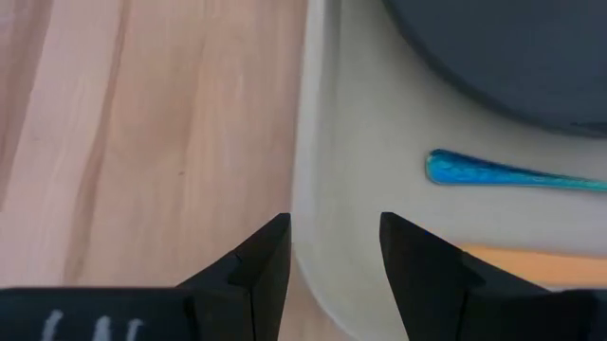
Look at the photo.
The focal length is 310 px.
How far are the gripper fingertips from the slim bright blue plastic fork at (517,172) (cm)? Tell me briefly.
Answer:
Roughly 12.4 cm.
